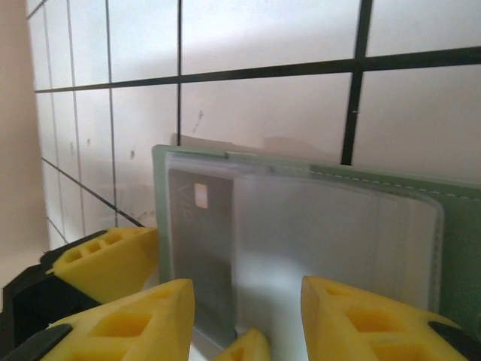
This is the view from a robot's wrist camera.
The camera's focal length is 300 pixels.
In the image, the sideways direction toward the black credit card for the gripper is left.
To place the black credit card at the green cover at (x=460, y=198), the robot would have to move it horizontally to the right in the image.
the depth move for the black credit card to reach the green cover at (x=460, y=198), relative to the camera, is closer
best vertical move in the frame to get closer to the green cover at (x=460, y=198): up
